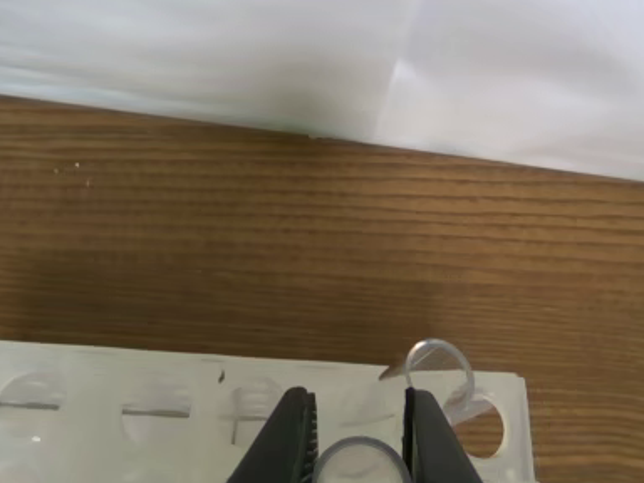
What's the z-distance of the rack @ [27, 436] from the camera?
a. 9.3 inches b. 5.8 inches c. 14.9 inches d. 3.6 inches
b.
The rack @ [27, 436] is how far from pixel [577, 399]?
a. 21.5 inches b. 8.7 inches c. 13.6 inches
b.
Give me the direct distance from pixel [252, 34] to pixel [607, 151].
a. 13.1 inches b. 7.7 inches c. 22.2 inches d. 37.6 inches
b.
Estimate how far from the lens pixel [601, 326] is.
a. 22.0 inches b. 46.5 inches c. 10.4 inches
c.
